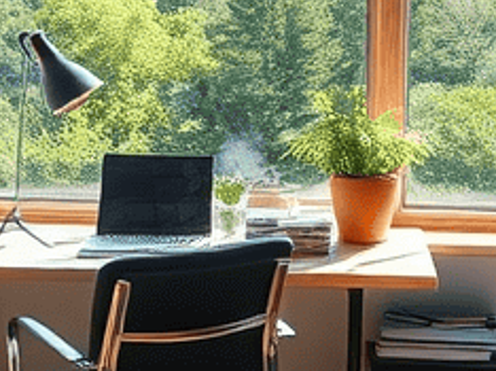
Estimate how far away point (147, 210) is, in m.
5.215
